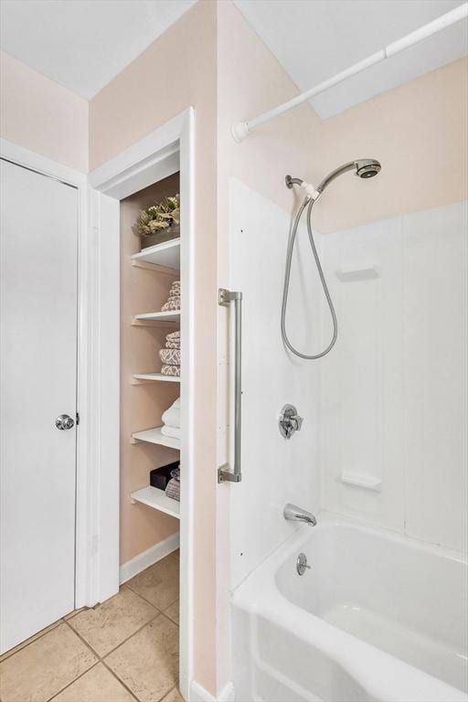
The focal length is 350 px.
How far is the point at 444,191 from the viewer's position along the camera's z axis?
1.48m

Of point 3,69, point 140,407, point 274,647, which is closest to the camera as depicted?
point 274,647

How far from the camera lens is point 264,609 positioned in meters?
1.14

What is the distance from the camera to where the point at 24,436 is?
1.52 metres

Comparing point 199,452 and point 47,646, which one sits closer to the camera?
point 199,452

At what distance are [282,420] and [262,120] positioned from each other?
1125mm

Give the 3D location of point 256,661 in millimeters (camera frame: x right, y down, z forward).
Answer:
(74, 1024, 1151)

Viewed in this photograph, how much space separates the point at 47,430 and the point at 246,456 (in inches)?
37.4

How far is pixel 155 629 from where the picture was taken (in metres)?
1.57

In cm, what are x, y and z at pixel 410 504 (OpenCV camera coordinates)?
(79, 68, 155)

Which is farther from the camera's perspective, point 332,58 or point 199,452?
point 332,58

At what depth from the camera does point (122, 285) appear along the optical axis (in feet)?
6.28

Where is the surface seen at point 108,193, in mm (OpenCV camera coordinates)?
(-625, -784, 1734)

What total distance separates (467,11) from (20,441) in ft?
6.58

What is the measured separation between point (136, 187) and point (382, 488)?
1844mm

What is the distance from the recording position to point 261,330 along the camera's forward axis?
1.39m

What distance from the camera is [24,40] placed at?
1.40 metres

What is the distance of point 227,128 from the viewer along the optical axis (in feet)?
3.96

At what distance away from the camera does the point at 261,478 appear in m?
1.39

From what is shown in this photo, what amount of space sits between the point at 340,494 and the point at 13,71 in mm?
2426

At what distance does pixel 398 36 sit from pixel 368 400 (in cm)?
150

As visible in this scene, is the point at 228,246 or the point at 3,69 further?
the point at 3,69

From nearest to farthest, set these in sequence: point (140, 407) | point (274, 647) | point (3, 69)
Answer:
point (274, 647) → point (3, 69) → point (140, 407)
